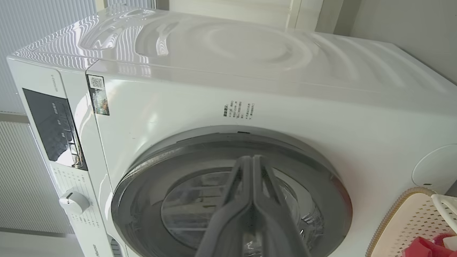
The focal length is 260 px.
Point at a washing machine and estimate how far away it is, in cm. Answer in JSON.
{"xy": [164, 93], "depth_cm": 40.7}
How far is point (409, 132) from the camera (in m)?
0.433
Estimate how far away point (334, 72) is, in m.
0.489
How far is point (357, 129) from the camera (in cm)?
43.4
